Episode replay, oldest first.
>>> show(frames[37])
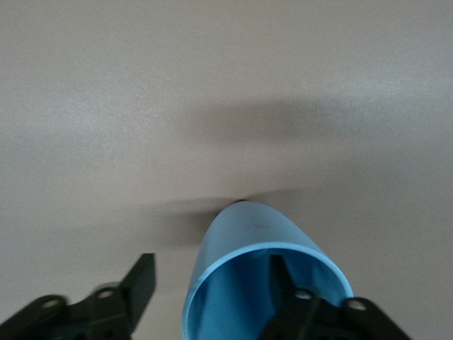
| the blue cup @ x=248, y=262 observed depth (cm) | 20.7 |
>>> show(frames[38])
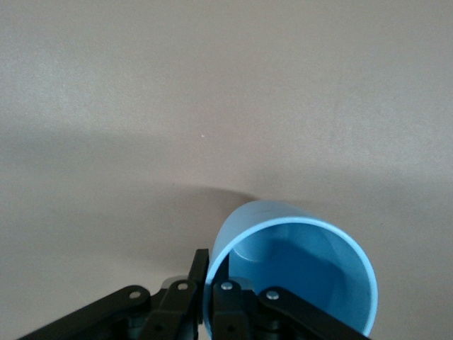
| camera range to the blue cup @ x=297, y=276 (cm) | 19.6 |
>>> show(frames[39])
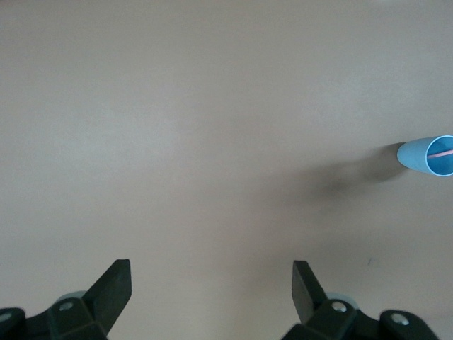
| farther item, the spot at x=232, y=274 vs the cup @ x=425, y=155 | spot at x=232, y=274 |
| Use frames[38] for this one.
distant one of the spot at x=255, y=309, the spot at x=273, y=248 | spot at x=273, y=248 |
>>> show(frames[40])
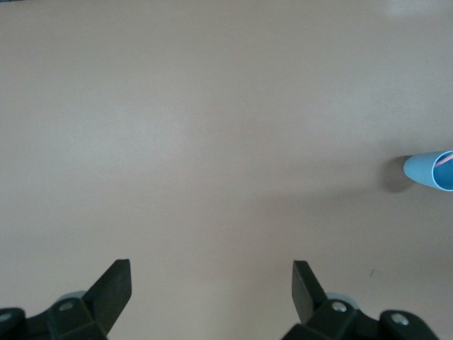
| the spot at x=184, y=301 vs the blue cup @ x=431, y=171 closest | blue cup @ x=431, y=171 |
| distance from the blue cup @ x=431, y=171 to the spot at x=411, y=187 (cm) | 11.6 |
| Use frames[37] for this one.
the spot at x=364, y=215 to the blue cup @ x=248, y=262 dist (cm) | 10.0 |
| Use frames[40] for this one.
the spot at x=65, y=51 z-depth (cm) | 58.5 |
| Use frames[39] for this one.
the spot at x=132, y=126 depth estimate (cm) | 59.1 |
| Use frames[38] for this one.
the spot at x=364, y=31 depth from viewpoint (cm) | 21.2 |
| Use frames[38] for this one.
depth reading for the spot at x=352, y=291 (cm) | 14.7 |
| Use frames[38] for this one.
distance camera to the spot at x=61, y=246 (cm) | 22.7 |
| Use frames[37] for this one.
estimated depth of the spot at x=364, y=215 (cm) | 21.9 |
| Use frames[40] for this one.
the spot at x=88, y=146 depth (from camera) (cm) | 60.4 |
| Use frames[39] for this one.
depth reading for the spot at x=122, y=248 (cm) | 61.7 |
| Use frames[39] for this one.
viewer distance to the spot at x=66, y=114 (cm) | 58.4 |
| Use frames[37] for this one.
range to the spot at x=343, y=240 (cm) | 22.2 |
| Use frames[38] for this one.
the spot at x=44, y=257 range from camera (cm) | 22.8 |
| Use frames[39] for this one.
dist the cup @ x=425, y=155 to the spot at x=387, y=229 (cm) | 20.3 |
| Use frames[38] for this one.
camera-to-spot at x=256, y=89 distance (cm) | 21.6 |
